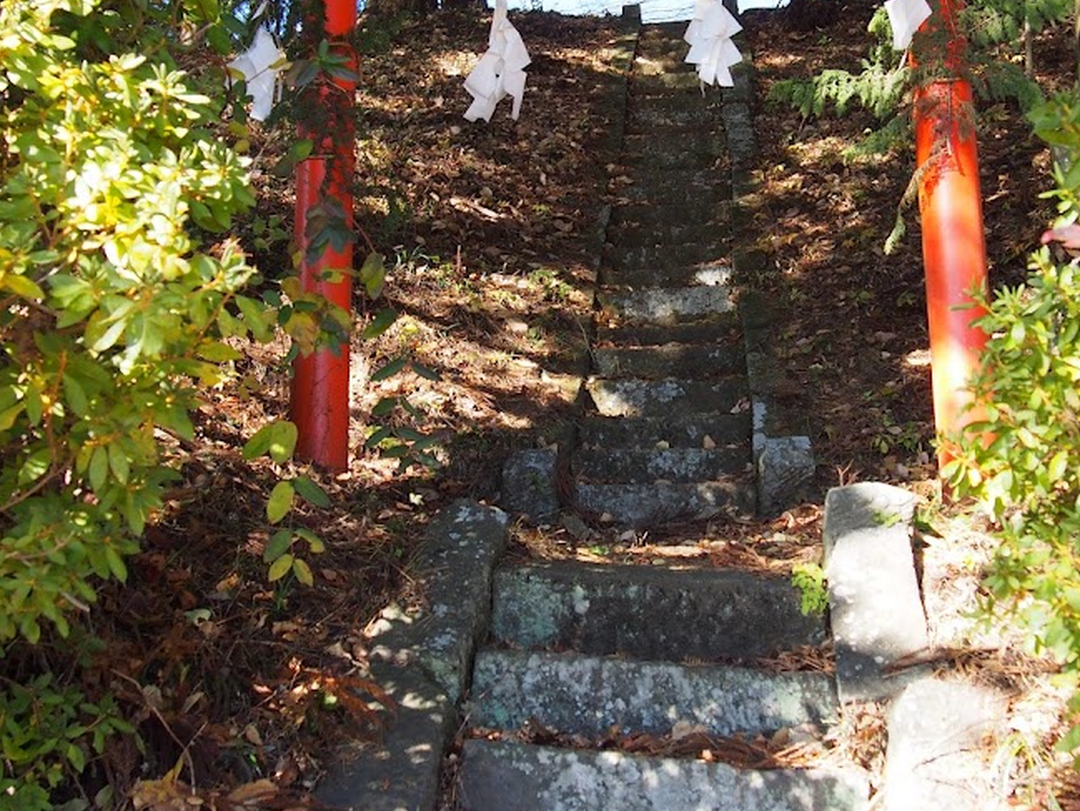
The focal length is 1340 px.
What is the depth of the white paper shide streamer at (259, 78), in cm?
461.7
